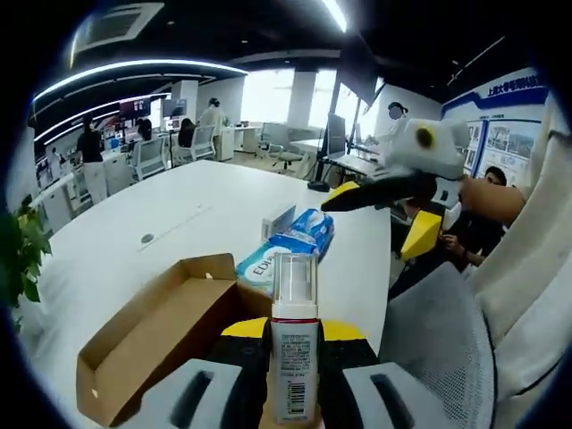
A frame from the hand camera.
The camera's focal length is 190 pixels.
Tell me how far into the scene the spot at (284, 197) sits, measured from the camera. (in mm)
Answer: Approximately 689 mm
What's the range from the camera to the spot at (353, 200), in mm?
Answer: Approximately 203 mm
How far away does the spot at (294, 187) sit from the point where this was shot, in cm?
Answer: Approximately 79.3 cm
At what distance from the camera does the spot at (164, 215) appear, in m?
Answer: Approximately 0.502 m
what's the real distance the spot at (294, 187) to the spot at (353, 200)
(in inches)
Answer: Approximately 24.2 in
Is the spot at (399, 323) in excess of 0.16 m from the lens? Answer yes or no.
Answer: Yes
